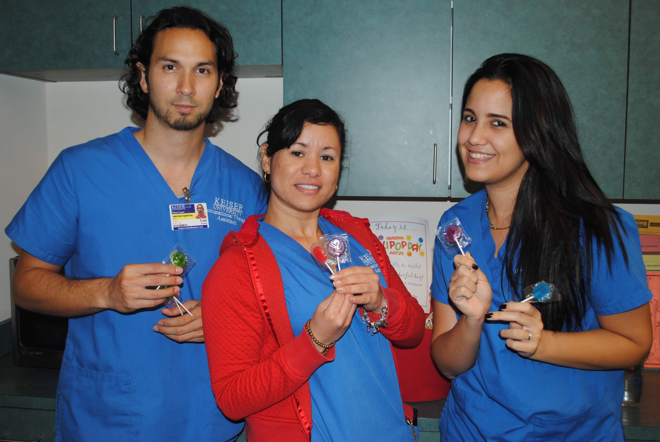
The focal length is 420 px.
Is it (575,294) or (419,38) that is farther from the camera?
(419,38)

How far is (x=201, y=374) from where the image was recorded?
1344 millimetres

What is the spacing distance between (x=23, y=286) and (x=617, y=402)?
186cm

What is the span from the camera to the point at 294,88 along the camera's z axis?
182 centimetres

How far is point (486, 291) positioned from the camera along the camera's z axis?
1069mm

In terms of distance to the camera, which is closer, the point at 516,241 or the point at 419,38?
the point at 516,241

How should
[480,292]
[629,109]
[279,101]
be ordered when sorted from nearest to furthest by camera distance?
1. [480,292]
2. [629,109]
3. [279,101]

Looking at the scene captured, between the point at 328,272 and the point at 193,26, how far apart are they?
935mm

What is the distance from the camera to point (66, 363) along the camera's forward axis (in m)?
1.38

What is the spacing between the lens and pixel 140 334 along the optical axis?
130 centimetres

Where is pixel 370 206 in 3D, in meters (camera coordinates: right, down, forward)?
(0.23, -0.08, 2.34)

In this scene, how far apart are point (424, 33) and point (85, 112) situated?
1879mm

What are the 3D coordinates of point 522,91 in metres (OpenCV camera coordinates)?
(0.53, -0.36, 1.15)

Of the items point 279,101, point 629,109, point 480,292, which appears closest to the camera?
point 480,292

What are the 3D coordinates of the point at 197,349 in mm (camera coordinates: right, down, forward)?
(-427, 415, 1348)

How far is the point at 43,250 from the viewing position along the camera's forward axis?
1332mm

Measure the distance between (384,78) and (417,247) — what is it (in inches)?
35.7

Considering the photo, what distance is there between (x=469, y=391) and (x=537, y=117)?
0.82m

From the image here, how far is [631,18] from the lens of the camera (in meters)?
1.68

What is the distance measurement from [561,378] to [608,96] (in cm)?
119

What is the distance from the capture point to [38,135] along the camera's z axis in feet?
7.59

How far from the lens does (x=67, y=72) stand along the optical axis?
81.2 inches
